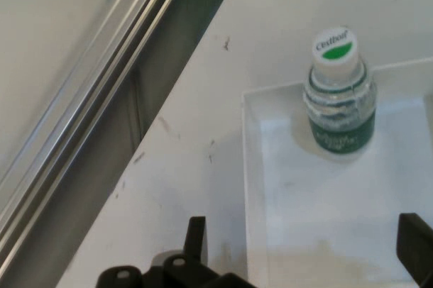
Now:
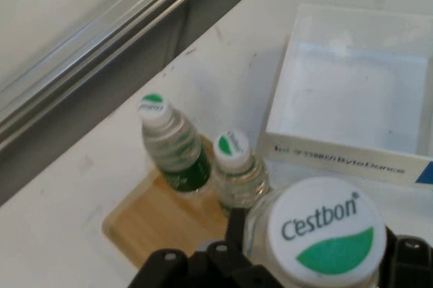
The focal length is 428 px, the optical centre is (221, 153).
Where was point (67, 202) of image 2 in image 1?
out of view
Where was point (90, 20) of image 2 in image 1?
[21, 144]
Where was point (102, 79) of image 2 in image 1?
[65, 185]
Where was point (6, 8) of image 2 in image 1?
out of view
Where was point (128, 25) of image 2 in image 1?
[65, 138]
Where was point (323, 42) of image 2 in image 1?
[287, 112]
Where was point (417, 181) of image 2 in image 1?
out of view
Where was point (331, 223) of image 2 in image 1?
out of view
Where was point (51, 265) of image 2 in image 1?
out of view
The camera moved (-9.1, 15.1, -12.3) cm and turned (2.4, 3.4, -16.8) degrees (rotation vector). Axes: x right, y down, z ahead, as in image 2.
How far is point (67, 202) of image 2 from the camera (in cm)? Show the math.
Match in image 1: out of view, so can't triangulate
Depth by eye ≈ 58.9 cm
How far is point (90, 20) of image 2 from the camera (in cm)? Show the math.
Match in image 1: (21, 144)
Lens distortion: small
Without the rotation = (21, 144) rotated by (-2.4, -3.4, 16.8) degrees = (-1, 99)
Parallax in x = -1 - 90 = -91 px
Pixels from centre = -1 - 221 = -222 px
Depth = (focal length * move right - pixels from centre * move ahead) / parallax = (428 * (-9.1) - (-222) * (-12.3)) / (-91) = (-3894.8 - 2730.6) / (-91) = -6625.4 / (-91) = 72.8 cm
